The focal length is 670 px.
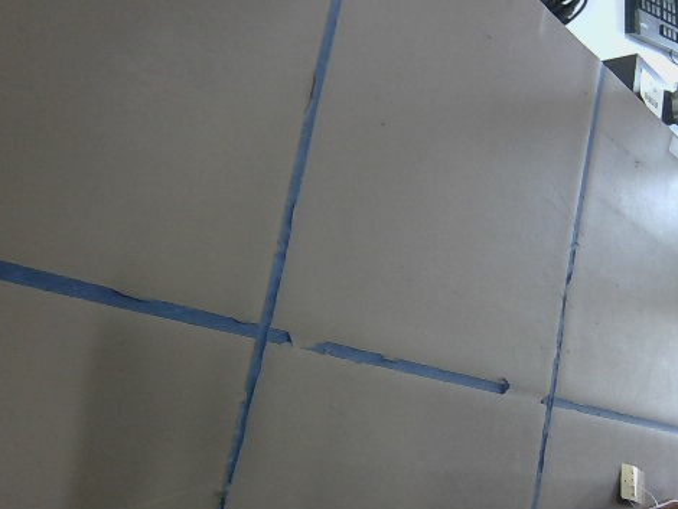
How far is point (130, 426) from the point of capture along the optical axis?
395 millimetres

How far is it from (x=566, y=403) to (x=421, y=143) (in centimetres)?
35.5

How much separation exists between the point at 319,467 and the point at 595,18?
78.9 centimetres

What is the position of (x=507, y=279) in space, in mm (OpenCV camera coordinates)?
(165, 24, 660)

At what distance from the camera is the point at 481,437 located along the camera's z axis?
63.3 cm

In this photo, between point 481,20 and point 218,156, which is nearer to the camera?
point 218,156

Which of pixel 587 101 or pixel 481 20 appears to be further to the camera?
pixel 587 101

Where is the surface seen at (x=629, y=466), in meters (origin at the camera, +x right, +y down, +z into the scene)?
(0.365, 0.266, 0.842)

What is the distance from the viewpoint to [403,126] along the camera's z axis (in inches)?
21.96

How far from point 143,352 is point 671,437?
0.814 metres

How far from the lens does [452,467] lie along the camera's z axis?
23.70 inches

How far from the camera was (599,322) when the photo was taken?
79.0 cm

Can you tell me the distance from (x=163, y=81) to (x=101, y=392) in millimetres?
189

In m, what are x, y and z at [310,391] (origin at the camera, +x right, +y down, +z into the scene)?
(-0.021, 0.100, 0.490)

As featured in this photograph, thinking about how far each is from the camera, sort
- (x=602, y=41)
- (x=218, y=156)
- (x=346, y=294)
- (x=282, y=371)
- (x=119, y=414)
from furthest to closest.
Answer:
(x=602, y=41)
(x=346, y=294)
(x=282, y=371)
(x=218, y=156)
(x=119, y=414)

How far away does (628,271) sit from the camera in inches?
33.05

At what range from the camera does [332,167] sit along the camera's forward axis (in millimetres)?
504

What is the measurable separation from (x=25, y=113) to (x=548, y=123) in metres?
0.531

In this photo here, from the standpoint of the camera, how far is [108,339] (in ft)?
1.268

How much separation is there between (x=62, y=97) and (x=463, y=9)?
1.260 ft

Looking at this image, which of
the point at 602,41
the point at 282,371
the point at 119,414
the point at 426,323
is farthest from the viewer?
the point at 602,41

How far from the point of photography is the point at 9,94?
1.146 ft

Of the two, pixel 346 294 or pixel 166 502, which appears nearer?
pixel 166 502
